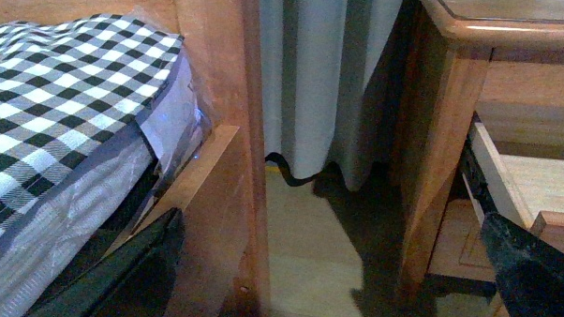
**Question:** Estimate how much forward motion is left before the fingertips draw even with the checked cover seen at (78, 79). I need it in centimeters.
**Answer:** Approximately 16.1 centimeters

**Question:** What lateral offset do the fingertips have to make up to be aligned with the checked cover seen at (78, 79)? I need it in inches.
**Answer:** 6.1 inches to the left

